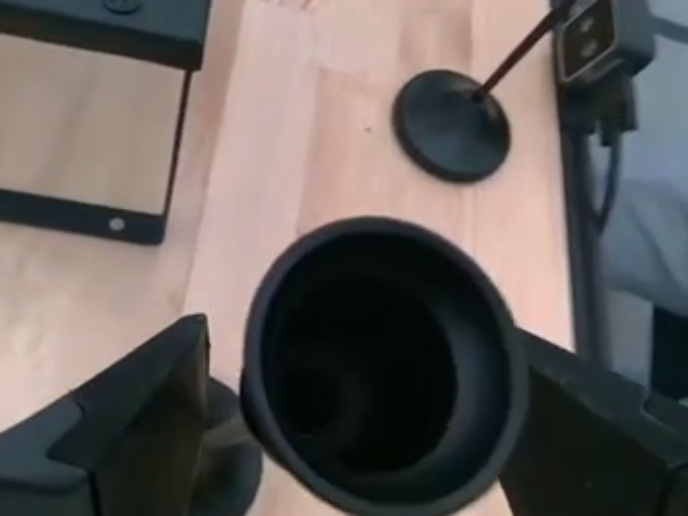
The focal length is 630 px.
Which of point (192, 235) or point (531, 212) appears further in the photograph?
point (531, 212)

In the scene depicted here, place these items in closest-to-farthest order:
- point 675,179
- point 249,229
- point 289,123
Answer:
point 249,229, point 289,123, point 675,179

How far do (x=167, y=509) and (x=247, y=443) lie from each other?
177mm

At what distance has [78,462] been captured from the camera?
0.059m

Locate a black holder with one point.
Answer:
(378, 367)

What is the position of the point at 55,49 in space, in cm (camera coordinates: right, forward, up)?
(-14.0, 28.9, 10.1)

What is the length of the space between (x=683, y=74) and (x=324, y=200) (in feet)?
6.155

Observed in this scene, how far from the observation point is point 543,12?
1.386ft

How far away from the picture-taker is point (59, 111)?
0.279 m

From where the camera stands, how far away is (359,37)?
35.9 cm

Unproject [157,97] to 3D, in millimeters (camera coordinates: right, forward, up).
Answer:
(-92, 300, 79)

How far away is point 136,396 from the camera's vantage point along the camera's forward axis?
74 millimetres

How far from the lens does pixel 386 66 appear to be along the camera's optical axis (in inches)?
14.09

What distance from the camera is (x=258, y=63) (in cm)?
32.8

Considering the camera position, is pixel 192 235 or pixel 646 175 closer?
pixel 192 235

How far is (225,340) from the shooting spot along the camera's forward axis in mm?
271

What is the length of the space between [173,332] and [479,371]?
46 millimetres

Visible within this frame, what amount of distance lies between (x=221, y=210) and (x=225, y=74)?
0.078 meters
